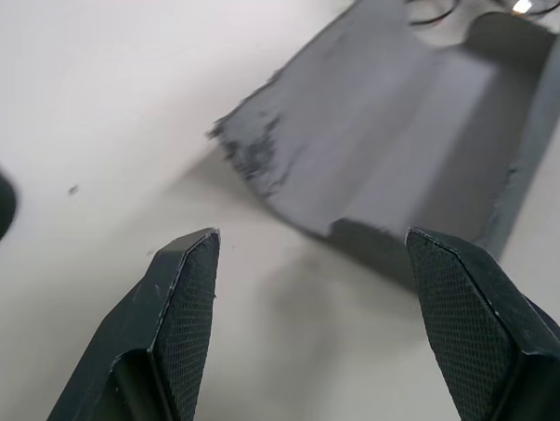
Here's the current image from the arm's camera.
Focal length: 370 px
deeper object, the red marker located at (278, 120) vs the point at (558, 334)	can't see any red marker
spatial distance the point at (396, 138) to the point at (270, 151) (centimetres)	6.2
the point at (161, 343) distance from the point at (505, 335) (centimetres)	5.7
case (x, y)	(401, 142)
